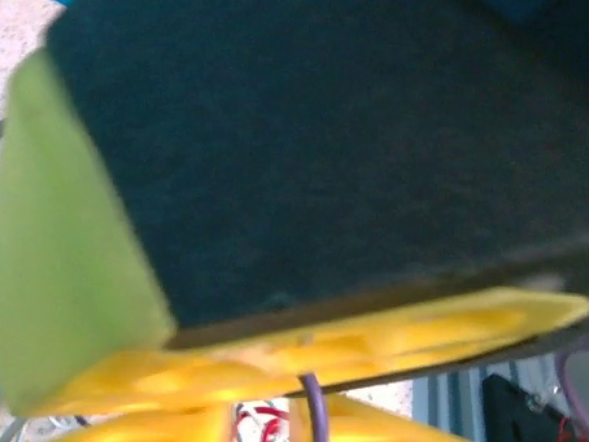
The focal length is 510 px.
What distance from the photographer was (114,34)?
43 millimetres

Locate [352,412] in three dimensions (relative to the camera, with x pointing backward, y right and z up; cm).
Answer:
(-7.8, 0.9, -2.9)

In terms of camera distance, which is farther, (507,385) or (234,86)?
(507,385)

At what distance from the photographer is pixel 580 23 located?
39 millimetres

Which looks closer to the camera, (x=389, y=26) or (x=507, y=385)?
(x=389, y=26)

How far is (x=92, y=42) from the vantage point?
44 mm

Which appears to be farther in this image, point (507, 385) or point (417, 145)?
point (507, 385)

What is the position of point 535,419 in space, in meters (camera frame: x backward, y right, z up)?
(-0.354, 0.163, -0.135)

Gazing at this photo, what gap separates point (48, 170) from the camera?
0.137 ft

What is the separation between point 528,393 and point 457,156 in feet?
1.29

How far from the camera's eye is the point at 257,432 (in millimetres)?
243

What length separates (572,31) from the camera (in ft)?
0.13

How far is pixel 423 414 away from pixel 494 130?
311mm

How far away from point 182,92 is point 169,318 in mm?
18

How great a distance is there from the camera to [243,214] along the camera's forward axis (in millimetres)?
36

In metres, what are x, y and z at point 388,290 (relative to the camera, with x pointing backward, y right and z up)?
(-0.034, 0.006, -0.005)

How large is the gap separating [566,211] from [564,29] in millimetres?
15

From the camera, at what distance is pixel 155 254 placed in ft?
0.12

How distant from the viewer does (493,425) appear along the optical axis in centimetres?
33.0

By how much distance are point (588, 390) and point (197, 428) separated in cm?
41.9
